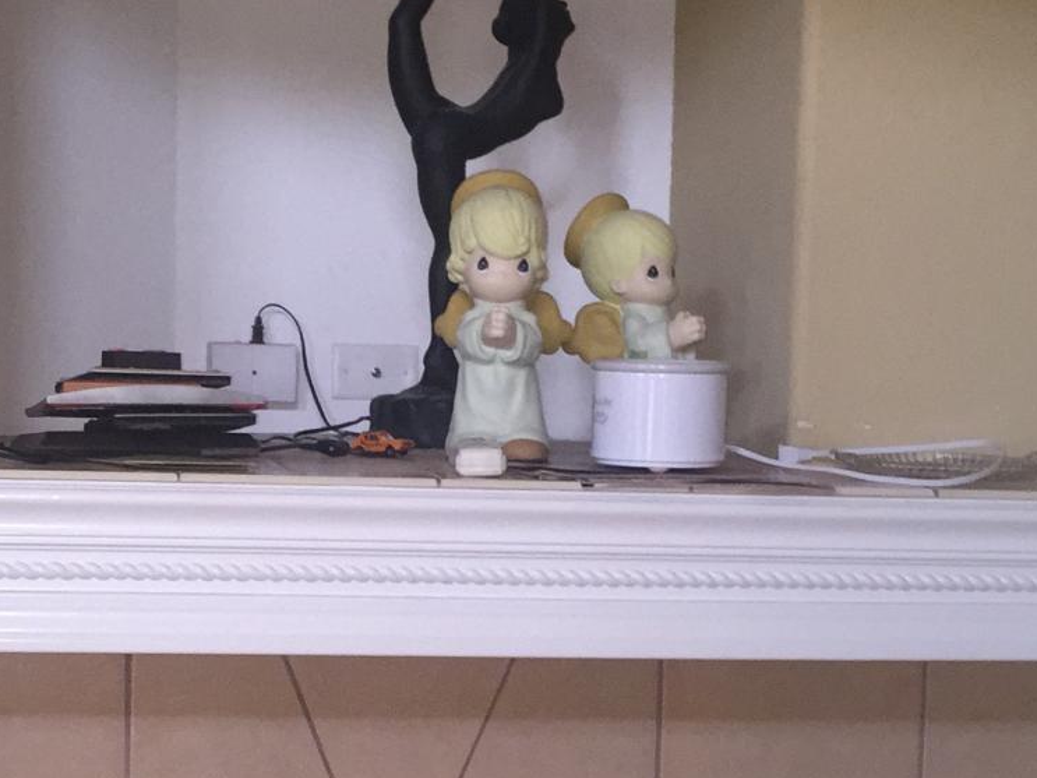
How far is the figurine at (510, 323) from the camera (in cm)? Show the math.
Opposite edges: (489, 170), (512, 466)
True span: about 29.8 cm
Apparent span = sqrt((512 - 489)^2 + (466 - 170)^2) = 297 px
Focal length: about 2340 px
Distance from the camera = focal length * true span / apparent span = 2340 * 29.8 / 297 = 234.8 cm
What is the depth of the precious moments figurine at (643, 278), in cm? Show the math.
Opposite edges: (610, 193), (610, 361)
True span: about 18.3 cm
Apparent span = 361 - 193 = 168 px
Distance from the camera = focal length * true span / apparent span = 2340 * 18.3 / 168 = 254.9 cm
